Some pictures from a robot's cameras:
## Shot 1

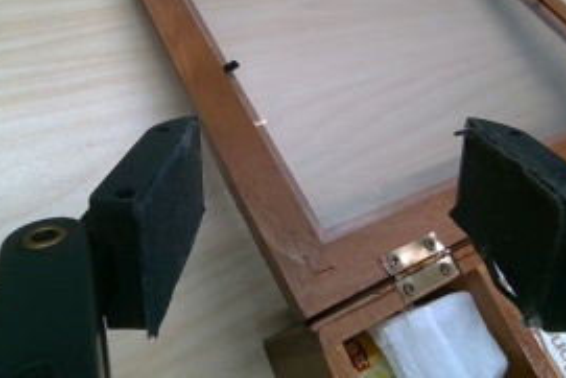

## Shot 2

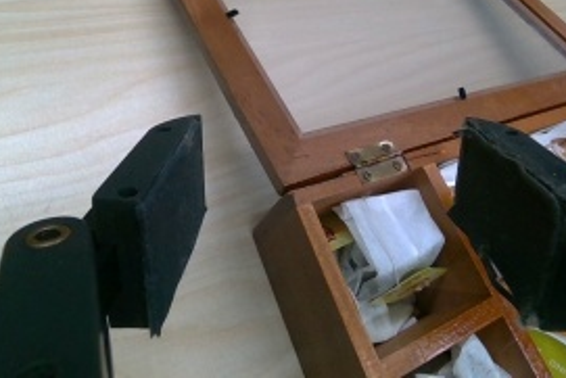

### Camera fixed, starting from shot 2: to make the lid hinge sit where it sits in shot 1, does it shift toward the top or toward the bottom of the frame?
toward the bottom

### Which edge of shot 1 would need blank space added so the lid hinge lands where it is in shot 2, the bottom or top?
bottom

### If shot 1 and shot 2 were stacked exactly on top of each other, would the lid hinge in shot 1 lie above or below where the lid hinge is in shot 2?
below

